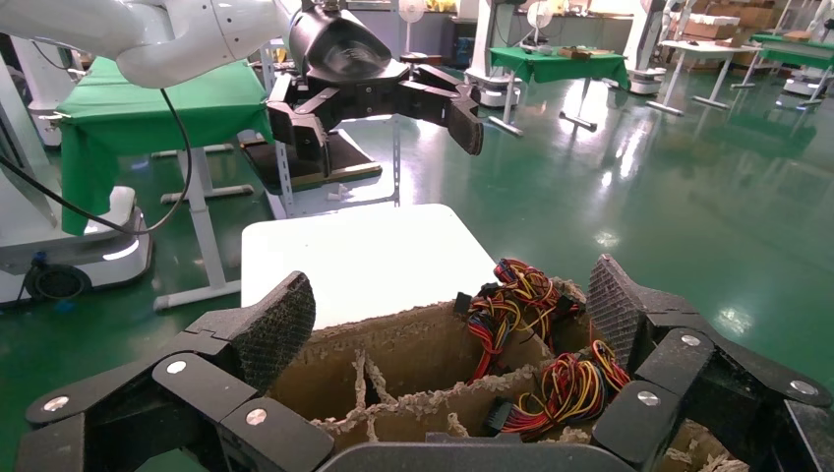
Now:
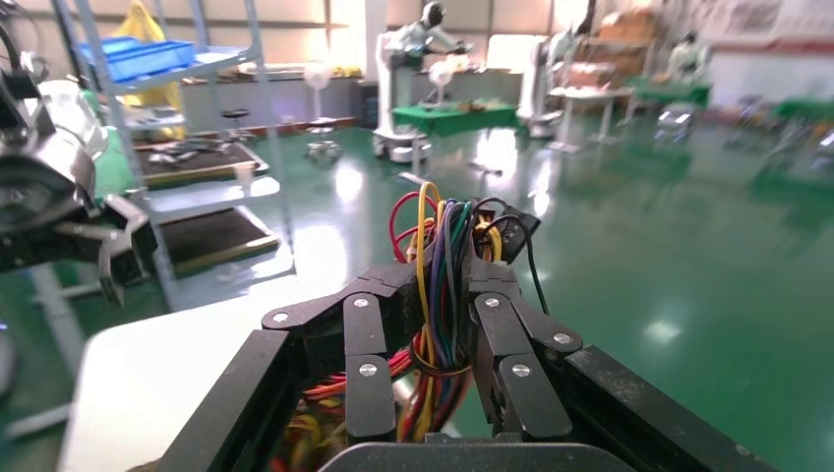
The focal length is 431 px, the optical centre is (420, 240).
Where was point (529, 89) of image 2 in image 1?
[637, 39]
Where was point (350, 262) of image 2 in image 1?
[438, 198]
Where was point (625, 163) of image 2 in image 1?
[735, 131]
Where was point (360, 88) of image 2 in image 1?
[453, 24]
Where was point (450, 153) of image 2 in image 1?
[535, 103]
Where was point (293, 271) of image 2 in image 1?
[396, 198]
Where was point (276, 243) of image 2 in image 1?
[379, 169]
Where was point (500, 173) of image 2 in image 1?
[594, 127]
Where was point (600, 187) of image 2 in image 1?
[703, 153]
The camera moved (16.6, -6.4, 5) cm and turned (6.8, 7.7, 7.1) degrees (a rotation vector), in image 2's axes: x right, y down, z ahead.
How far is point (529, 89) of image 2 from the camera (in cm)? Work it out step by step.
In image 1: (637, 39)
Lens distortion: small
Corrected for the turn = (637, 39) rotated by (-6.8, -7.7, -7.1) degrees = (540, 87)
Parallax in x = 540 - 529 = 11 px
Pixels from centre = 540 - 420 = 120 px
Depth = (focal length * move right - pixels from centre * move ahead) / parallax = (431 * 16.6 - 120 * 5) / 11 = (7154.6 - 600) / 11 = 6554.6 / 11 = 595.9 cm
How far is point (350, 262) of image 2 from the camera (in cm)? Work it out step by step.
In image 1: (438, 198)
Lens distortion: small
Corrected for the turn = (438, 198) rotated by (-6.8, -7.7, -7.1) degrees = (378, 251)
Parallax in x = 378 - 350 = 28 px
Pixels from centre = 378 - 420 = -42 px
Depth = (focal length * move right - pixels from centre * move ahead) / parallax = (431 * 16.6 - (-42) * 5) / 28 = (7154.6 - (-210)) / 28 = 7364.6 / 28 = 263.0 cm
